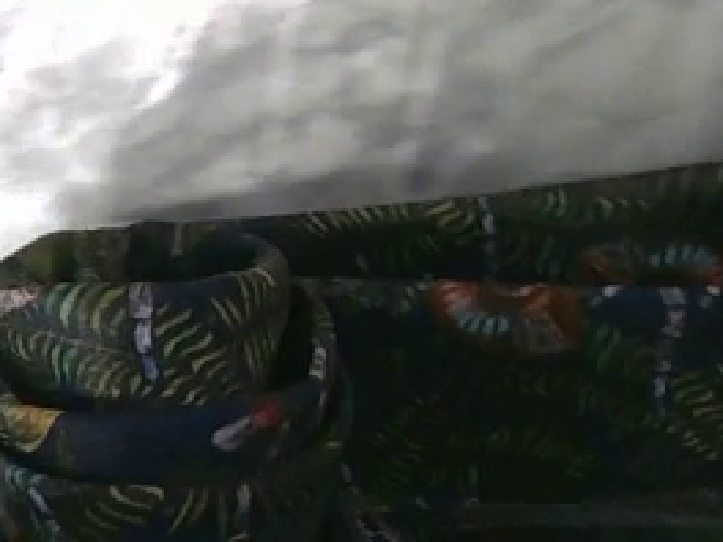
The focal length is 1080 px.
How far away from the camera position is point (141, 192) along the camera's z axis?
0.519 feet

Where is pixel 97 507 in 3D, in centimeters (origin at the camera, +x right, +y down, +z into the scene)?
(-2.7, 2.4, 10.4)

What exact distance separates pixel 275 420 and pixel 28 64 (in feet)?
0.247

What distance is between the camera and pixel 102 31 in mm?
152

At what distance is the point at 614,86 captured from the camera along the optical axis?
0.144 meters

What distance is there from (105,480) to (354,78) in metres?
0.069

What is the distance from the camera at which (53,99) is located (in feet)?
0.511

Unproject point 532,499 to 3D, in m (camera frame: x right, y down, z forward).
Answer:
(0.023, 0.031, 0.147)

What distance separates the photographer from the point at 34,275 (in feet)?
0.421

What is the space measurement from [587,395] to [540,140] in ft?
0.112

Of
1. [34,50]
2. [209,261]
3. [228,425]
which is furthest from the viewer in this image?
[34,50]

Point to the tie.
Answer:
[149,401]

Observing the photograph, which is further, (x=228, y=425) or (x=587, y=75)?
(x=587, y=75)

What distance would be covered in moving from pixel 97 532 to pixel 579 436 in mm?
67

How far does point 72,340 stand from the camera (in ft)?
0.359

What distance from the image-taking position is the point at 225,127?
15.3 centimetres

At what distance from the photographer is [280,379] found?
12.0 cm

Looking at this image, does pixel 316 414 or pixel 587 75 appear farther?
pixel 587 75
